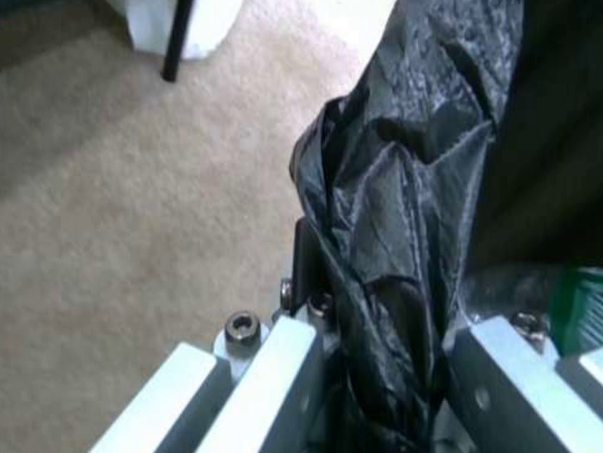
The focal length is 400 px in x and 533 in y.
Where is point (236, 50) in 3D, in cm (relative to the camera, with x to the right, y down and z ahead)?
(-13.0, -27.1, 81.6)

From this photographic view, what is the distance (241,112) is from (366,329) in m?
0.667

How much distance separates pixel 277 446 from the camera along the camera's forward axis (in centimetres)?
7.3

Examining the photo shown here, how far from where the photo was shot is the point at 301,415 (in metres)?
0.084

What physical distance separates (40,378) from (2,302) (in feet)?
0.236

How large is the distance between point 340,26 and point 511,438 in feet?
3.747

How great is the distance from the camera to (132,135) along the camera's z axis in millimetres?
584

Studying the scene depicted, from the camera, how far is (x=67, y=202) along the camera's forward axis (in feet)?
1.601

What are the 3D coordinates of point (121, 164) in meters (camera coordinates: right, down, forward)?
(-0.243, -0.064, 0.551)

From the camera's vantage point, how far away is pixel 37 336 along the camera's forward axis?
0.408 meters

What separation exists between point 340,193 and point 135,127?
55.9 centimetres

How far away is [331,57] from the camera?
1.002 metres

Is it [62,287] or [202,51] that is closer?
[62,287]

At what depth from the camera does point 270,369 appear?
0.080 m

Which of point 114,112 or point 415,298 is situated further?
point 114,112

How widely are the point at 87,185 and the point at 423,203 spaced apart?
20.14 inches

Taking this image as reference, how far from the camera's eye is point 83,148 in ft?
1.755

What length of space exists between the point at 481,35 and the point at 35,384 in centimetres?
43.8

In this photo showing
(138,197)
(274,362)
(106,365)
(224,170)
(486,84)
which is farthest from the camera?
(224,170)

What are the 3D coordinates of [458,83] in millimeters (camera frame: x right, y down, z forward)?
(41, -28, 101)

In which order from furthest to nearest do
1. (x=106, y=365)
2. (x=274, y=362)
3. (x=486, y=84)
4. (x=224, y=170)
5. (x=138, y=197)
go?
(x=224, y=170)
(x=138, y=197)
(x=106, y=365)
(x=486, y=84)
(x=274, y=362)

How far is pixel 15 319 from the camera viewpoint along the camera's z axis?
406mm

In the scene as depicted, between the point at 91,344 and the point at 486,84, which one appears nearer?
the point at 486,84
